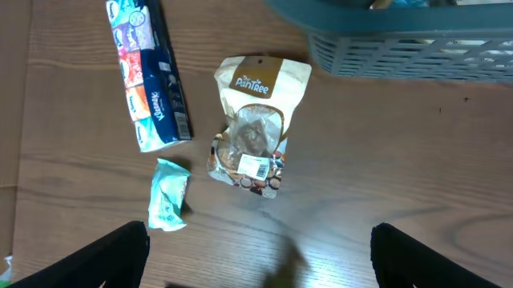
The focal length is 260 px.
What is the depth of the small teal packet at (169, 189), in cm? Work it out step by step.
Physical span ~ 11.6 cm
Opposite edges: (165, 230), (172, 162)
Apparent span = sqrt((172 - 165)**2 + (230 - 162)**2) = 68 px
Distance = focal length * physical span / apparent span = 260 * 11.6 / 68 = 44.4 cm
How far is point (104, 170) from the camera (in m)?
0.50
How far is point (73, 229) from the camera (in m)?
0.51
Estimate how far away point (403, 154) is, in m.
0.40
